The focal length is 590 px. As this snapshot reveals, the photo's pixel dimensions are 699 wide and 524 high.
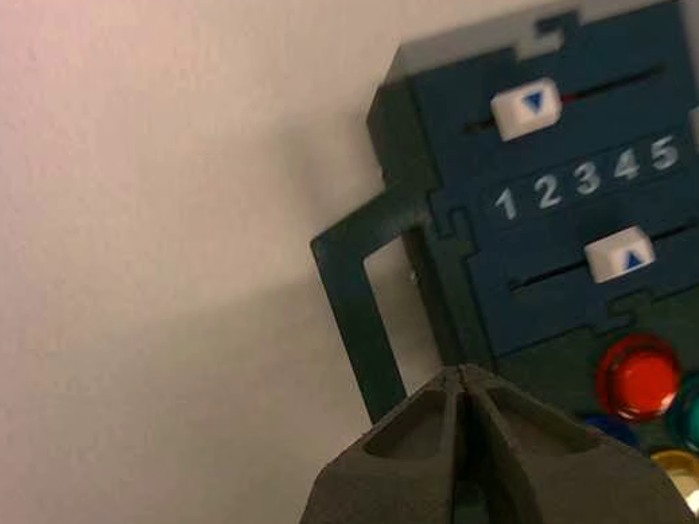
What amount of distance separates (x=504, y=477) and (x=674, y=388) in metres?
0.14

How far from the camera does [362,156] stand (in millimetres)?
275

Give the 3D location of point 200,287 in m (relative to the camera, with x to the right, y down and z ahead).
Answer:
(-0.069, 0.012, 0.286)

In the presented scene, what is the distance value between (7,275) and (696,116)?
0.946 feet

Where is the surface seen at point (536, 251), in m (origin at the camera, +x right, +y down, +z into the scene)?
(0.067, -0.004, 0.202)

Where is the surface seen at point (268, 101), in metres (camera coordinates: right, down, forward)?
(-0.035, -0.072, 0.272)

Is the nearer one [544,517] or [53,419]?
[544,517]

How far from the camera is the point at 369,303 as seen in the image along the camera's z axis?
20.3 centimetres

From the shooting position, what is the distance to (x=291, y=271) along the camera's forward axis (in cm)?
28.5

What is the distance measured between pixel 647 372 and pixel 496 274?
0.215 feet

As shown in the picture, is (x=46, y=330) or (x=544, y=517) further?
(x=46, y=330)

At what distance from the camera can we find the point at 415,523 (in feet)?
0.23

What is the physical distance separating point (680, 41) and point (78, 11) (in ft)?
0.78

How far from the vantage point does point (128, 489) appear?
292 mm

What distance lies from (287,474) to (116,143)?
17.4 centimetres

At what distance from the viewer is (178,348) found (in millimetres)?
289

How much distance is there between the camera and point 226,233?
0.925 ft

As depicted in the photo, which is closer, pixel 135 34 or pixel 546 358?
pixel 546 358

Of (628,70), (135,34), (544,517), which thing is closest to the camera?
(544,517)

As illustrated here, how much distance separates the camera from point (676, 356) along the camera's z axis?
0.21m

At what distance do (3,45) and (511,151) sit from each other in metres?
0.21

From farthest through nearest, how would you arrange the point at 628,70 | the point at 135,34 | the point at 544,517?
1. the point at 135,34
2. the point at 628,70
3. the point at 544,517

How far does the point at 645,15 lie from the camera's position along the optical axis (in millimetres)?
196
